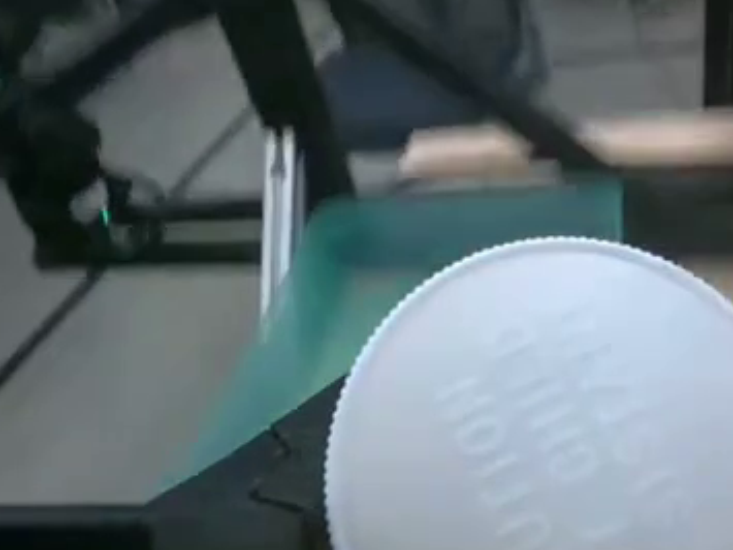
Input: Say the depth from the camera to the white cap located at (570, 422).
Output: 0.06 meters
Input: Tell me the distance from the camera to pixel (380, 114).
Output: 0.42 meters
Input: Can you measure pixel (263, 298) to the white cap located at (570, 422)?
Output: 0.37 meters
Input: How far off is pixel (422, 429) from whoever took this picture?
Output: 0.06 meters
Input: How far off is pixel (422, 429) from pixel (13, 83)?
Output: 0.53 meters
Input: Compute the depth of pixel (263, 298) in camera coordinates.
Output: 0.42 meters
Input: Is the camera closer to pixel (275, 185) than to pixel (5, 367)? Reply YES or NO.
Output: YES
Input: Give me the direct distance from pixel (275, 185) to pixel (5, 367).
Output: 1.70 meters
